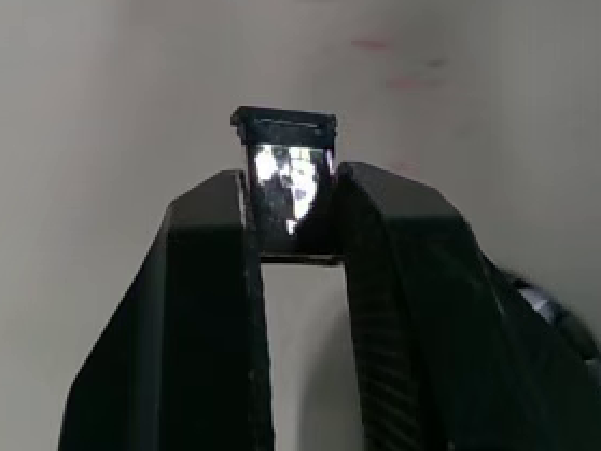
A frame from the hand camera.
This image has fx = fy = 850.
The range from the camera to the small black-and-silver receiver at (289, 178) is 10.4 centimeters.
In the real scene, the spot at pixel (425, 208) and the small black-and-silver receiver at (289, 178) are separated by 2.5 centimeters, point to point.
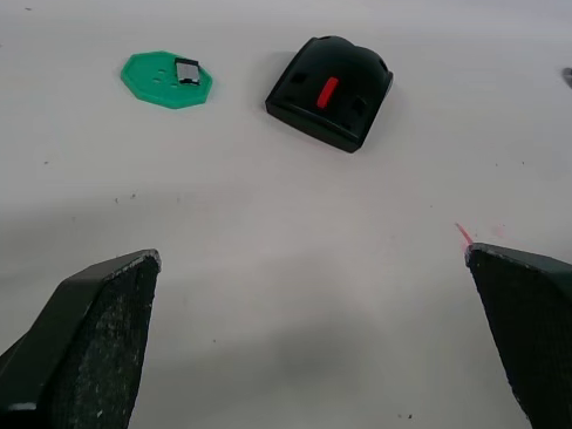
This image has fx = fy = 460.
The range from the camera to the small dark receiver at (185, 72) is 24.4 centimeters.
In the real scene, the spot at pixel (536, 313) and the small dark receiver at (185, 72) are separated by 21.2 centimeters, point to point.
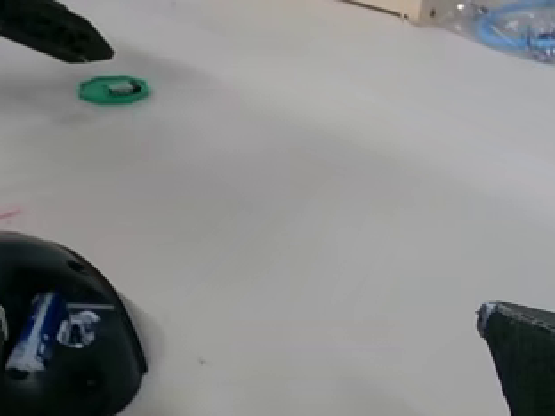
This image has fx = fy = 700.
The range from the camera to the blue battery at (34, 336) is 20.8 centimeters.
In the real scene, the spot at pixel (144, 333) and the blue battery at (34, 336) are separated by 4.7 centimeters, point to point.
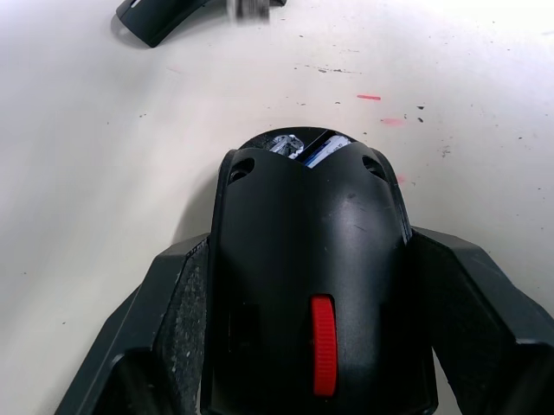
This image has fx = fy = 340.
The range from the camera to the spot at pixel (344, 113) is 15.9 centimeters.
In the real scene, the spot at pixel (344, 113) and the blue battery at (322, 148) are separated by 5.7 centimeters, point to point.
